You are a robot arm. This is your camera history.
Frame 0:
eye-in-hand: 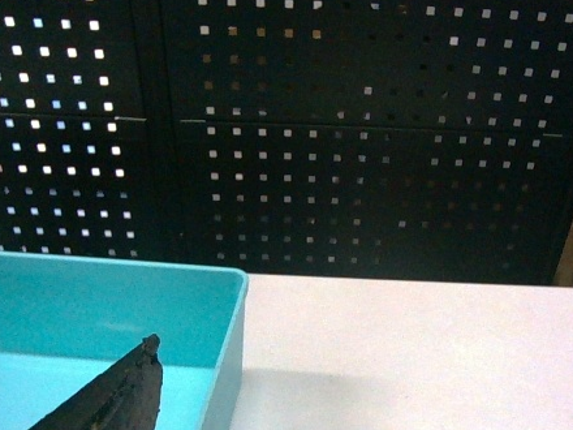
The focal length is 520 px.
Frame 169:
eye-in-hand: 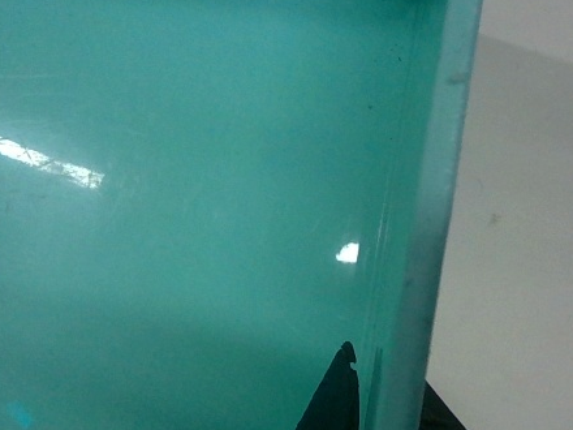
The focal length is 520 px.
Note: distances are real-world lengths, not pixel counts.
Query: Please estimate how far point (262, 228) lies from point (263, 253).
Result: Approx. 0.7 centimeters
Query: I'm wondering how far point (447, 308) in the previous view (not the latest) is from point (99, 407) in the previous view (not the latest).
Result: Approx. 48.1 centimeters
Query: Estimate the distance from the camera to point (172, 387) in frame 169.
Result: Approx. 15.5 centimeters
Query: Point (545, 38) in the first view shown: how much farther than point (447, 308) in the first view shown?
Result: Approx. 15.9 centimeters
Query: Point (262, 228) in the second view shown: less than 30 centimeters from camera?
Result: Yes
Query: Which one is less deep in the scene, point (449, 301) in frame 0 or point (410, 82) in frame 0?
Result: Point (449, 301) in frame 0
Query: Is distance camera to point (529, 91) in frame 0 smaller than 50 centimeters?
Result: No
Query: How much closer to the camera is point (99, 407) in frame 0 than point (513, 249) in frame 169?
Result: 8.3 centimeters
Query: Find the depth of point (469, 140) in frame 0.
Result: Approx. 74.6 centimeters
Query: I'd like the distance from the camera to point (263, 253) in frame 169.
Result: Approx. 15.6 centimeters
